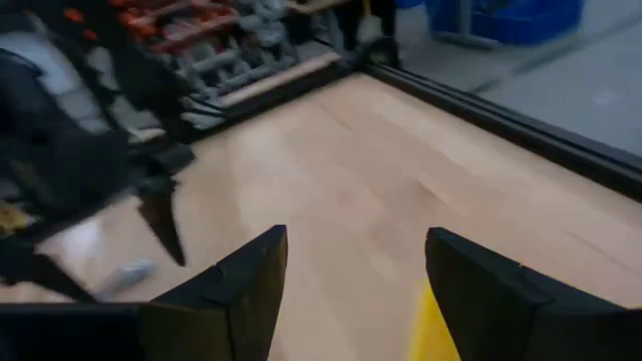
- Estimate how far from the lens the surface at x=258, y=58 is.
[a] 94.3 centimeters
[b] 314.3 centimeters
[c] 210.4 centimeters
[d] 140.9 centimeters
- c
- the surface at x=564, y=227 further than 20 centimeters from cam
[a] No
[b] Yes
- b
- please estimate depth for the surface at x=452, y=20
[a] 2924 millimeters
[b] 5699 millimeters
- a
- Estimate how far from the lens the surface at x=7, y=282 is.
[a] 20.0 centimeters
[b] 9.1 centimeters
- a
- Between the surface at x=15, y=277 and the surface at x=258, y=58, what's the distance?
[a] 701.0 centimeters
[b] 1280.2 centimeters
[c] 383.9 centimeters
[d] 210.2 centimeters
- d
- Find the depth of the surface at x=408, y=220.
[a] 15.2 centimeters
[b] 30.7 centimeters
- b
